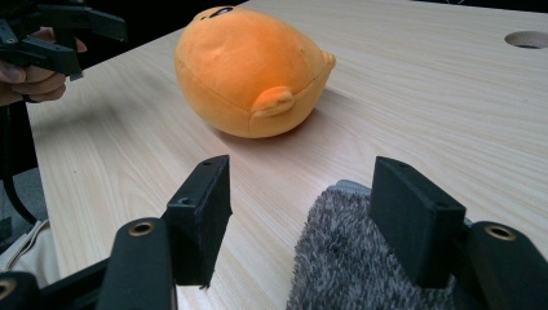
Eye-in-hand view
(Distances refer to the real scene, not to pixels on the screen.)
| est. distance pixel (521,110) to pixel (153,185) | 33.8 centimeters |
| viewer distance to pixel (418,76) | 31.2 centimeters |
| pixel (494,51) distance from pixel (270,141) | 28.5 centimeters |
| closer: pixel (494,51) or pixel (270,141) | pixel (270,141) |
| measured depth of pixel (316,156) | 25.0 centimeters |
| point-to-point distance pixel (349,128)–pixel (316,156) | 4.8 centimeters |
